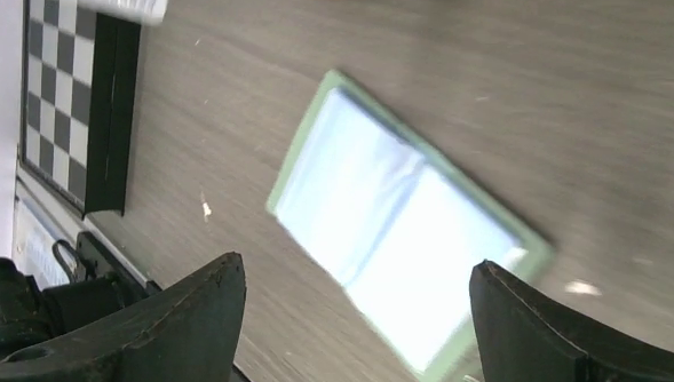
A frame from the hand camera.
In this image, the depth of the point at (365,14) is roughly 0.278 m.
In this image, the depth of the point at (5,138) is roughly 0.639 m.
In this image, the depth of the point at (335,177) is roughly 0.291 m.
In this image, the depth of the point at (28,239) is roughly 0.666 m.
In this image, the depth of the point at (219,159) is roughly 0.379 m.
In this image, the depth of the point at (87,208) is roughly 0.459 m.
